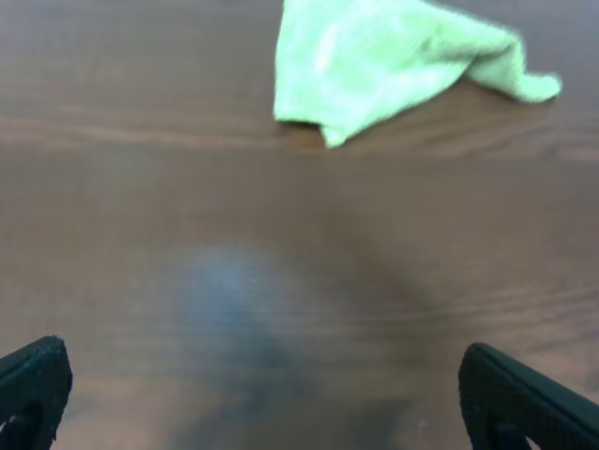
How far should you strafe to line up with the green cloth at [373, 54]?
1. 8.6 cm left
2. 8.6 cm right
2. 8.6 cm right
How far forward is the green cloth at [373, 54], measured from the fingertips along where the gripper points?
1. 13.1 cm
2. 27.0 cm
2. 27.0 cm
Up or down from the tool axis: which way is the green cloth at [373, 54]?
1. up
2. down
1. up
